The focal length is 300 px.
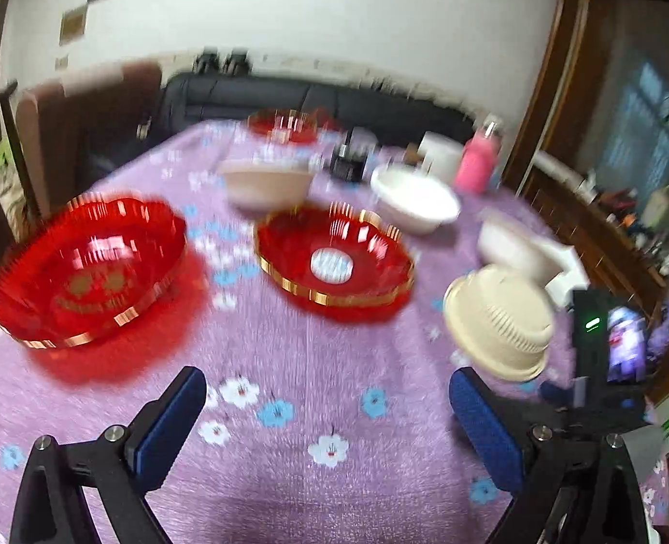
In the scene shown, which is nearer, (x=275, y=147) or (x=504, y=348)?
(x=504, y=348)

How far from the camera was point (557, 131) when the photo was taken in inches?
42.24

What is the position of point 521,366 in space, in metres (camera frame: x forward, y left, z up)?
(0.238, -0.184, -0.090)

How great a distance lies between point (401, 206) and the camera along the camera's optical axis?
354mm

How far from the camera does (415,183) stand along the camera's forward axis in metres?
0.438

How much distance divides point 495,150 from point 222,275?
0.607 metres

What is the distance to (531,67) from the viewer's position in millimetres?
1258

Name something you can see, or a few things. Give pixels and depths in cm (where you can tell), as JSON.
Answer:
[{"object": "dark sofa", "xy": [280, 97], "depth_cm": 128.9}, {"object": "mount", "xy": [619, 343]}]

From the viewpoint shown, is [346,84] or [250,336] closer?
[250,336]

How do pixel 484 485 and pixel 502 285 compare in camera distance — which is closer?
pixel 484 485

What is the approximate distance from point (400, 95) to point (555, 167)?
89.4 cm

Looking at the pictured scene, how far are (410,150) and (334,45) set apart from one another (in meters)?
1.383

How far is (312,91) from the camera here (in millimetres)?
1305

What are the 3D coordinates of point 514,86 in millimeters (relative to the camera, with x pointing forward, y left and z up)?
(1371, -1155, 1203)

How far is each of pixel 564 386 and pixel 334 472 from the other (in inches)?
10.70

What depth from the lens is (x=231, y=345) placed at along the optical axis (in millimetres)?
212

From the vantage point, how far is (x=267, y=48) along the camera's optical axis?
1.303 meters

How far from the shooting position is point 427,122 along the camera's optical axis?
1393 millimetres
